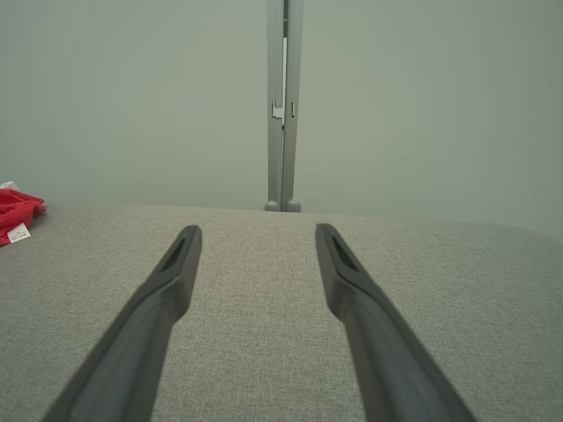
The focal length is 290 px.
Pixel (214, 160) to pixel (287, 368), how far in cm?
The distance is about 57.9 cm.
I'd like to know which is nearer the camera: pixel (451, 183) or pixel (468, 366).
Pixel (468, 366), I think.
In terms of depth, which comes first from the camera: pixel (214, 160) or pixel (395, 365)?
I'd say pixel (395, 365).
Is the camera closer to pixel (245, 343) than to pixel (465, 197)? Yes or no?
Yes
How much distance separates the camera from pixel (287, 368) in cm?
The camera is 21.9 cm from pixel (287, 368).
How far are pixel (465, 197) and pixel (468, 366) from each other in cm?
My estimate is 59.3 cm.
